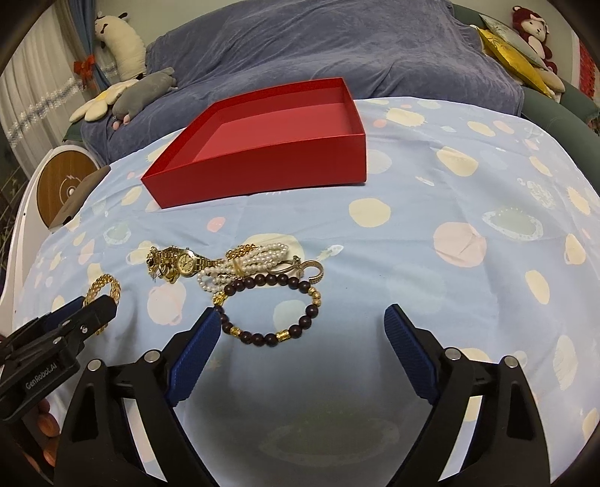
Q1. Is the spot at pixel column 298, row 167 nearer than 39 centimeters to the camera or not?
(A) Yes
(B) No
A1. A

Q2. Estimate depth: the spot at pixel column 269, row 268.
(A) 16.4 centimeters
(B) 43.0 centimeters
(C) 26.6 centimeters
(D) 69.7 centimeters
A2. A

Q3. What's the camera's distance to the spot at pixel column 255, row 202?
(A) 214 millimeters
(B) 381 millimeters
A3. A

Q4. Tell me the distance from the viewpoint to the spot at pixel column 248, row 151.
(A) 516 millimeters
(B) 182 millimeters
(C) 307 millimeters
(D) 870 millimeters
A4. B

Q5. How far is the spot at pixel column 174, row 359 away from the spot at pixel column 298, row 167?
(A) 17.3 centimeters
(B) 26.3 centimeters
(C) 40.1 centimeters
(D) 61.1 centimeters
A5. A

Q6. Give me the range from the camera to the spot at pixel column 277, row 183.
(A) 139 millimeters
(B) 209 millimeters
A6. B

